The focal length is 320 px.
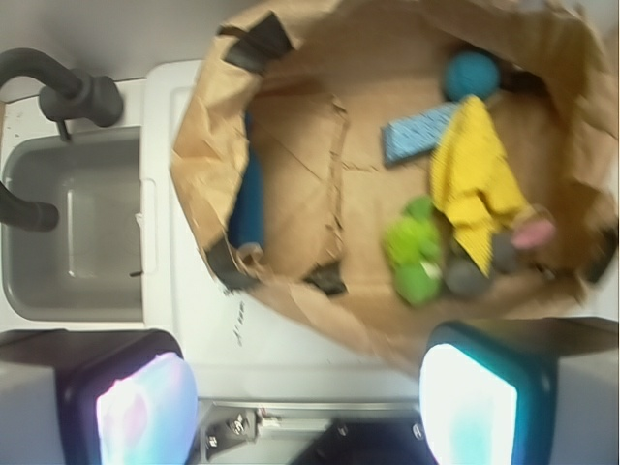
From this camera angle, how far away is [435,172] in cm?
23.4

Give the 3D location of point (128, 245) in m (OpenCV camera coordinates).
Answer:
(-0.184, 0.009, 0.348)

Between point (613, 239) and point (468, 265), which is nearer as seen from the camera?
point (613, 239)

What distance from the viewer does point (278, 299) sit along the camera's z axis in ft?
0.482

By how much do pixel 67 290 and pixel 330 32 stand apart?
369 mm

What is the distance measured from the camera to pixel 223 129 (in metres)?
0.170

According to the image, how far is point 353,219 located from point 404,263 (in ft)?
0.183

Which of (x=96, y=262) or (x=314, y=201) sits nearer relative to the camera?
(x=314, y=201)

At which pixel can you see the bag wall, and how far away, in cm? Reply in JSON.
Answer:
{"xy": [208, 145], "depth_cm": 16.8}

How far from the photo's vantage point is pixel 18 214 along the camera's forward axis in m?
0.208

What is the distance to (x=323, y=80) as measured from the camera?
0.860ft

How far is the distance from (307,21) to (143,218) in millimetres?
203

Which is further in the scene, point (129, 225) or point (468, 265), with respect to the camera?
point (129, 225)

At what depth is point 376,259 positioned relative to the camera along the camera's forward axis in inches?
10.03

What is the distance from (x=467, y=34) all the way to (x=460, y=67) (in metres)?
0.024

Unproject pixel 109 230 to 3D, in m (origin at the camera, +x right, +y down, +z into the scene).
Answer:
(-0.207, -0.008, 0.351)

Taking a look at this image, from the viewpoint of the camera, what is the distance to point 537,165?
0.247 m

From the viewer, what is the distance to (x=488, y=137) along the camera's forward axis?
0.207 metres
